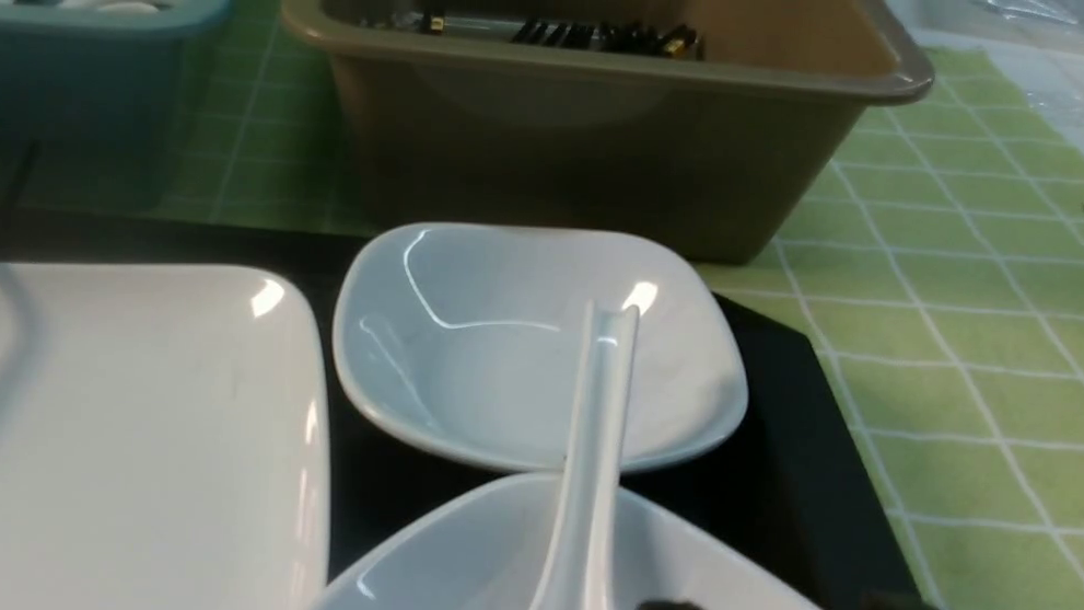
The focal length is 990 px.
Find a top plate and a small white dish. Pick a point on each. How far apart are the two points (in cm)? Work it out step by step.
Top plate: at (96, 567), depth: about 25.6 cm
Small white dish: at (466, 294), depth: about 34.2 cm
Difference in the image plane: about 12.8 cm
Depth difference = 34.2 - 25.6 = 8.6 cm
Total distance = sqrt(difference in the image plane^2 + depth difference^2) = sqrt(12.8^2 + 8.6^2) = 15.4 cm
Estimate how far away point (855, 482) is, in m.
0.28
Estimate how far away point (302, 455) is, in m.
0.28
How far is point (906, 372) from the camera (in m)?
0.35
